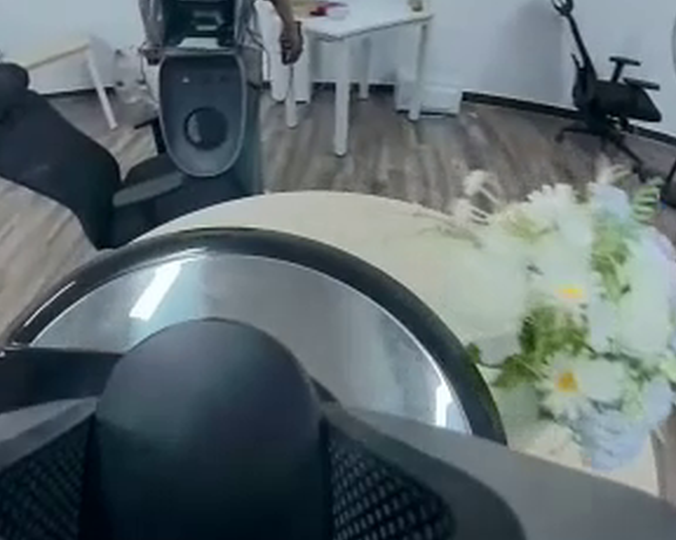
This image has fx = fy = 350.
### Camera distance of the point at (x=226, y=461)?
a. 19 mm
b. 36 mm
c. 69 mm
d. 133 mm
c

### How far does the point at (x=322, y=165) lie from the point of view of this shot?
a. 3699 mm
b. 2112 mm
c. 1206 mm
b

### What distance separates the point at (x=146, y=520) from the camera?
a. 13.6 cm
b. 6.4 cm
b

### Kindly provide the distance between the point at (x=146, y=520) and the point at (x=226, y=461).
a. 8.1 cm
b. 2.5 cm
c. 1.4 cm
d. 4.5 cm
b

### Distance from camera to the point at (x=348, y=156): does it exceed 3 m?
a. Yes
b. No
b

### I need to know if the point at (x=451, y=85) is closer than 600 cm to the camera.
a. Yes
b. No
a

